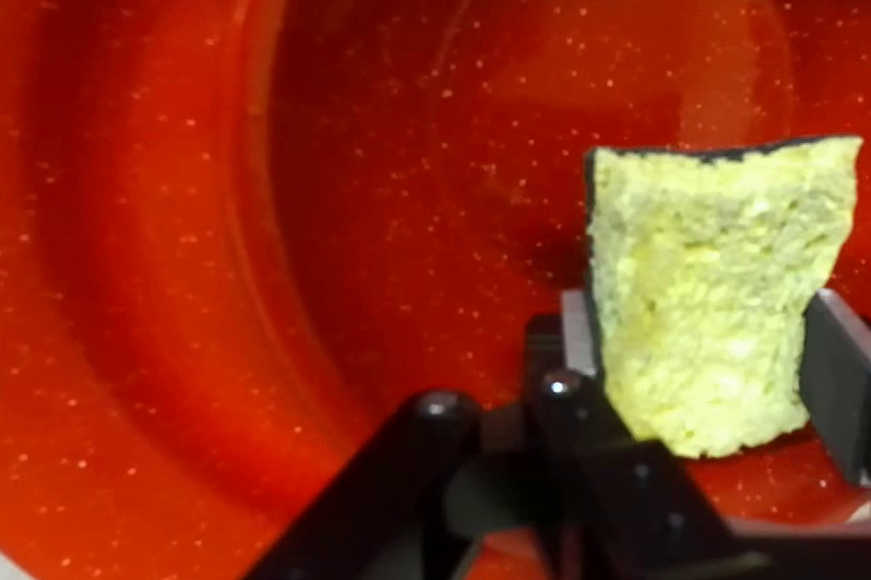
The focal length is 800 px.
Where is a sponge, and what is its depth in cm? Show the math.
Pixel: (717, 224)
Edges: (724, 152), (724, 455)
Size in pixels = 455 - 152 = 303 px
Real size ≈ 6.2 cm
Distance from the camera = focal length * real size / size in pixels = 800 * 6.2 / 303 = 16.4 cm
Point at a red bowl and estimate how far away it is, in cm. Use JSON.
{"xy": [242, 82], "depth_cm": 13.8}
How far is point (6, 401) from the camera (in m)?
0.163
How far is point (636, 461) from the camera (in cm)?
10.1
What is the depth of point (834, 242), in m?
0.156
